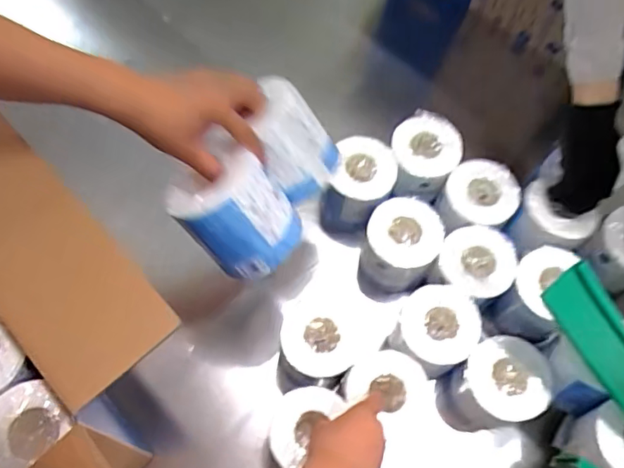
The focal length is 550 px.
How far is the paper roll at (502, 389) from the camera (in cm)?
69.5
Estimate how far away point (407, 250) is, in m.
0.72
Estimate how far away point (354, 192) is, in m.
0.75
